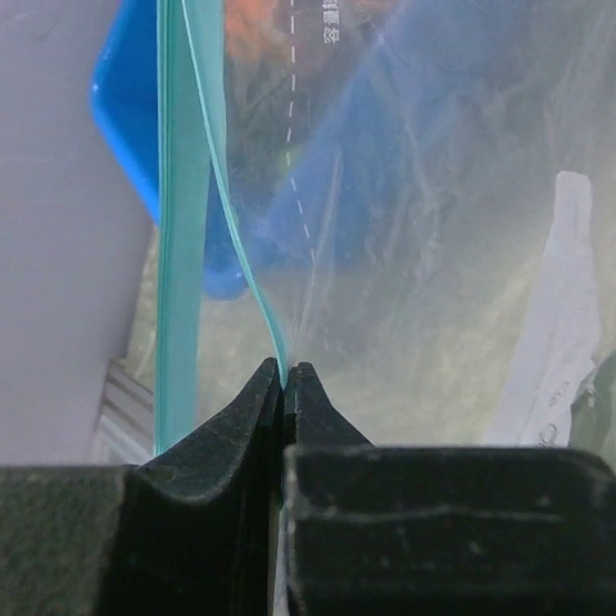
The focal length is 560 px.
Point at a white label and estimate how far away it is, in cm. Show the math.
Pixel: (551, 366)
Edge pixels: (528, 307), (599, 327)
Span in pixels = sqrt((599 - 528)**2 + (327 - 307)**2) = 74 px
Physical span ~ 4.1 cm
Distance from the camera = focal length * physical span / span in pixels = 560 * 4.1 / 74 = 31.0 cm
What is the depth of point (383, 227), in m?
0.353
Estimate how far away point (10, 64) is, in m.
0.538
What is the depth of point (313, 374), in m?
0.128
